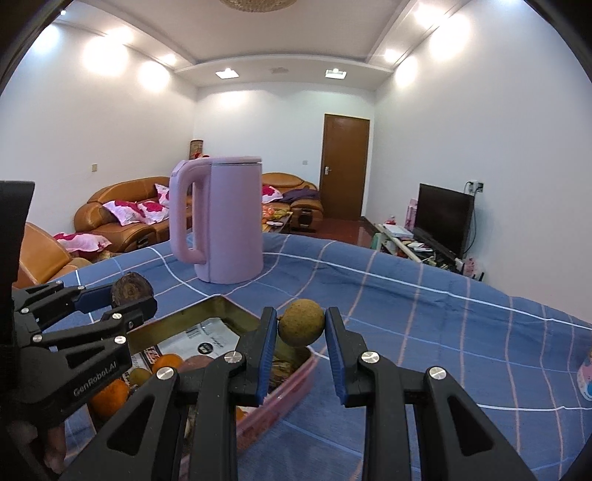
Determine the physical width of the small tan round fruit at [300, 326].
2.2 cm
How far is the blue checked cloth at [383, 291] away from the small tan round fruit at [300, 326]?
26.4 cm
Any idea how far the pink kettle at [226, 252] is from the dark television at [443, 218]?
167.7 cm
Tell me which of the blue checked cloth and the dark television is more distant from the lens.
the dark television
what is distance of the small tan round fruit at [300, 326] to the camera
10.9 cm
